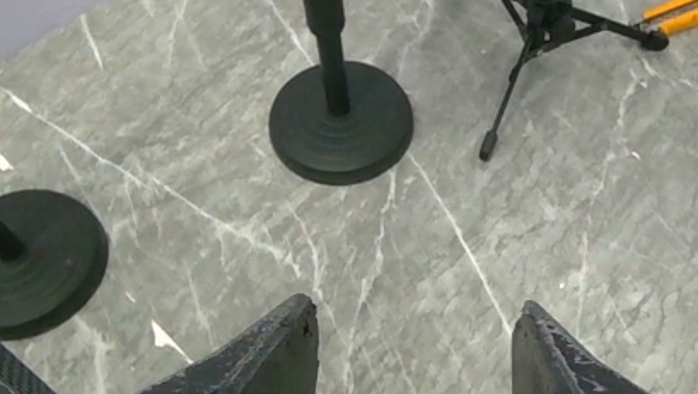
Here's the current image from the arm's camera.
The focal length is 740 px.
Q1. So which is further, the point at (149, 121) or the point at (586, 285)?
A) the point at (586, 285) B) the point at (149, 121)
A1. B

Q2. Say the depth of the point at (137, 275).
A) 84.6cm B) 32.7cm C) 52.6cm
A2. C

Q3. what is distance of the point at (292, 353) to the camera
A) 4.4cm B) 12.2cm C) 2.6cm D) 7.3cm
A3. B

Q4. Tell me if the point at (301, 162) is beyond 99cm from the camera.
A) No B) Yes
A4. A

Q5. what is distance of the point at (369, 251) to the camera
A) 145.4cm B) 242.8cm C) 52.1cm D) 87.0cm
A5. C

Q6. What's the camera depth reading for the point at (570, 234)?
A) 51.4cm B) 100.9cm
A6. A

